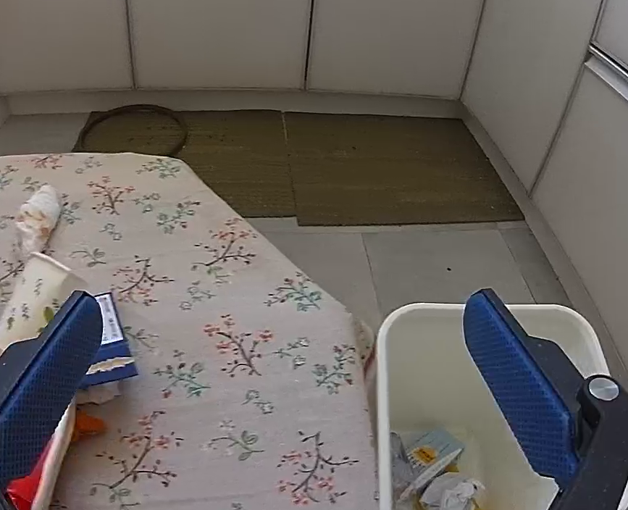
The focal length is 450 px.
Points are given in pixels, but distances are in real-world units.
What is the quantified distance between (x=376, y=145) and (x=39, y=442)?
1005mm

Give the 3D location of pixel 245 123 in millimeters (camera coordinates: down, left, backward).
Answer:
(-311, 164, -1024)

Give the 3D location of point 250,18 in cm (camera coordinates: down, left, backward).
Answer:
(-49.6, 13.2, -84.3)

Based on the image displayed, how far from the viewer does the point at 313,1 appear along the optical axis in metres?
0.829

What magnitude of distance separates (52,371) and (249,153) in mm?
899

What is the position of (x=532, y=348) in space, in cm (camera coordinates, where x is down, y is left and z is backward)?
(2.2, -4.7, -8.7)

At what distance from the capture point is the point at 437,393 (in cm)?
48.6

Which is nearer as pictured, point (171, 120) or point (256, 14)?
point (256, 14)

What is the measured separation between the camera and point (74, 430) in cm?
26.2

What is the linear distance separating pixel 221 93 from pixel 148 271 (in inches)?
28.76

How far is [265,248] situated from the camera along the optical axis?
430 mm

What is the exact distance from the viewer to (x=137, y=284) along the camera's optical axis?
14.68 inches

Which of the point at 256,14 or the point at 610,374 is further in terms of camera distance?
the point at 256,14

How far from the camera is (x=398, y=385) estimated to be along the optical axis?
0.467 metres

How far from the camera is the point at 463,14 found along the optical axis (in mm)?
878

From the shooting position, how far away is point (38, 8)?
0.736 m

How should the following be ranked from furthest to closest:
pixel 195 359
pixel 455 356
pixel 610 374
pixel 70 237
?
pixel 610 374
pixel 455 356
pixel 70 237
pixel 195 359

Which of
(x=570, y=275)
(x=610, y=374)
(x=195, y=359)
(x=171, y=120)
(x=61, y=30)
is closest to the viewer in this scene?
(x=195, y=359)

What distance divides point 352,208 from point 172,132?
0.451 metres

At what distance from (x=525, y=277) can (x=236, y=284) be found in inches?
23.82

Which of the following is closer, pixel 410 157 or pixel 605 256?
pixel 605 256

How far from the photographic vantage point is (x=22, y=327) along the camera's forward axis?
0.269 metres

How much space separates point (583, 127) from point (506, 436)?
1.599 ft
